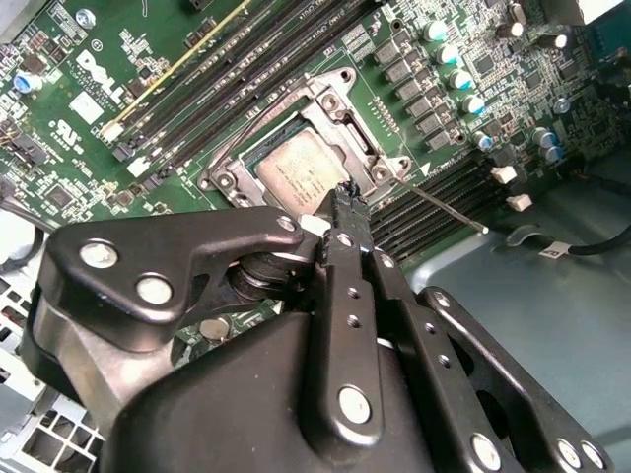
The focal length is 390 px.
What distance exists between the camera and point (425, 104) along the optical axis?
0.629ft

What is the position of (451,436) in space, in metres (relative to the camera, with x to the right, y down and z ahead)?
(0.024, 0.035, 0.067)

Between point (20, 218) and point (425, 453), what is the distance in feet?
0.896

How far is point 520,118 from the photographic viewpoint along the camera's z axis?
20.2cm

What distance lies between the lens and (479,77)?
0.192m

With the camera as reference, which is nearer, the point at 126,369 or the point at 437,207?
the point at 126,369

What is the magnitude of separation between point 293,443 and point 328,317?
0.028 m

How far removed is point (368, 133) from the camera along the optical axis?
199 mm

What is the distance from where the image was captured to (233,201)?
0.715 ft

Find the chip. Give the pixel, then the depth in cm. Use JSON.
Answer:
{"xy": [301, 170], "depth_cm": 20.7}

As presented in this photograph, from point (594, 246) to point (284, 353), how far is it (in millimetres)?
167

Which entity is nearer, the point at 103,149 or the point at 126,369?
the point at 126,369

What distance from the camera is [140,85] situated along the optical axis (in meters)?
0.193

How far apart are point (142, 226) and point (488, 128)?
182 mm

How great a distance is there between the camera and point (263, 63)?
0.187 m

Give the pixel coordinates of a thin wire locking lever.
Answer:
(446, 207)

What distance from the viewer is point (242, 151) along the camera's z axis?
0.207 m

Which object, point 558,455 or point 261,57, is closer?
point 558,455

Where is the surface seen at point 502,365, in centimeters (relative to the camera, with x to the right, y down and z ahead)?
(4.9, 3.4, 10.1)
